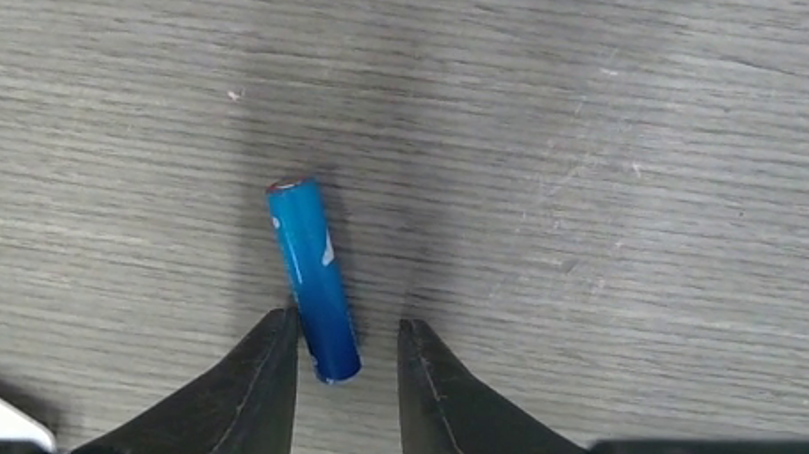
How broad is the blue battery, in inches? 0.4
